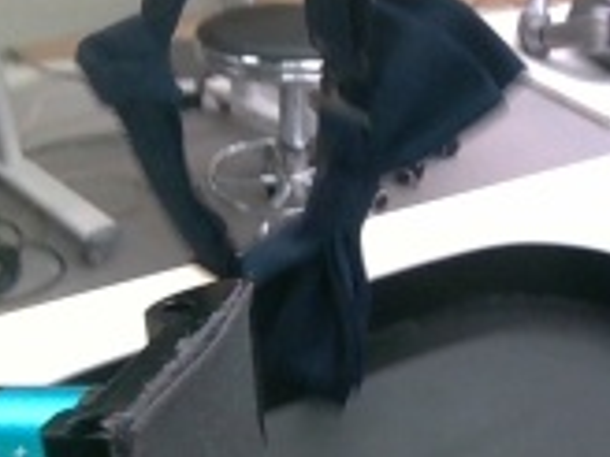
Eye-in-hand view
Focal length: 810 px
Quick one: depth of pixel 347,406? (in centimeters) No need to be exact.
30 cm.

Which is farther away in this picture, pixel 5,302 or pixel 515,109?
Pixel 515,109.

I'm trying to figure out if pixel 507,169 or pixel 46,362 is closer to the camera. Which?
Pixel 46,362.

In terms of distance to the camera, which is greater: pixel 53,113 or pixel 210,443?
Pixel 53,113.

